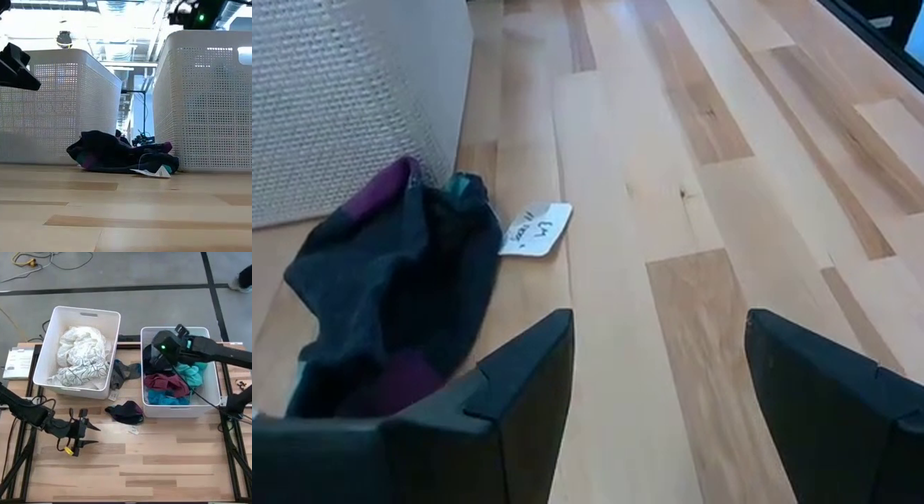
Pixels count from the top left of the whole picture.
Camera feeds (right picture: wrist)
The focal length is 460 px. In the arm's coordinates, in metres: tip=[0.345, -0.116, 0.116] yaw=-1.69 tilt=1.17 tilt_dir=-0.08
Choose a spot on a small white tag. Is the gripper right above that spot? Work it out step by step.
Small white tag: at (537, 227)
Spot straight below the gripper: (666, 492)
Offset right in the picture ≈ -0.067 m
Offset up in the picture ≈ 0.149 m
Picture right, in the arm's axes = (cos(yaw), sin(yaw)) = (cos(-1.69), sin(-1.69)) = (-0.119, -0.993)
Picture up, in the arm's axes = (-sin(yaw), cos(yaw)) = (0.993, -0.119)
Move = offset right × picture right + offset up × picture up = -0.067 × (-0.119, -0.993) + 0.149 × (0.993, -0.119) = (0.156, 0.049) m
Goal = tip + move = (0.345, -0.116) + (0.156, 0.049) = (0.501, -0.067) m
Distance to move = √(0.156² + 0.049²) = 0.164 m
Lined up (within 0.02 m)? 0.164 ≥ 0.02, so no
